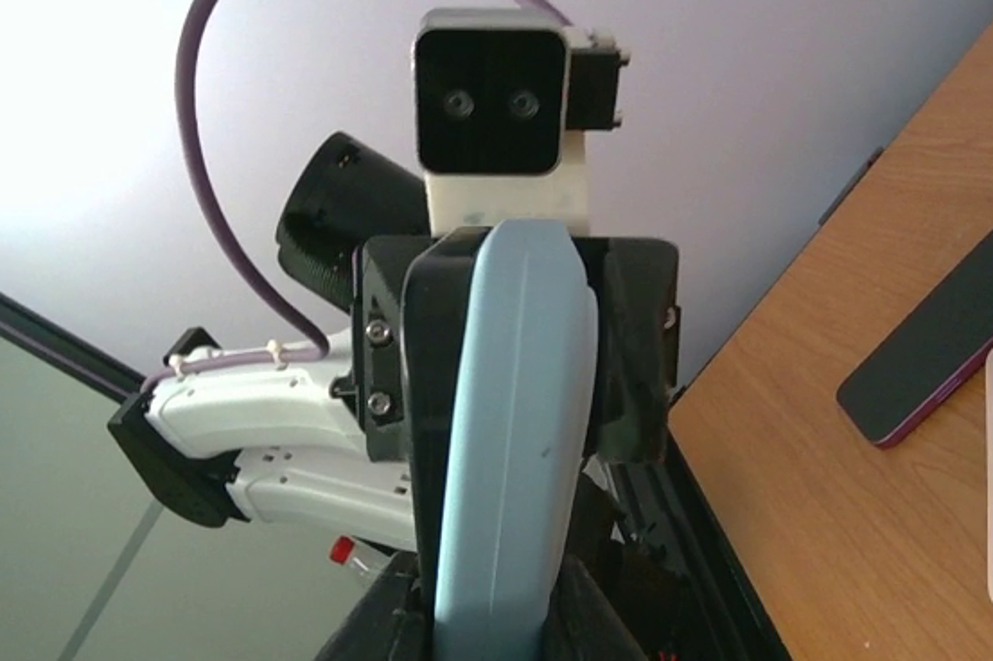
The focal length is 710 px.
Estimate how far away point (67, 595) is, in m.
0.991
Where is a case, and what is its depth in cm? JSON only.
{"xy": [505, 451], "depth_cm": 7.5}
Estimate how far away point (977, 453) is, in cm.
35.1
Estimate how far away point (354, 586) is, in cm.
95.4
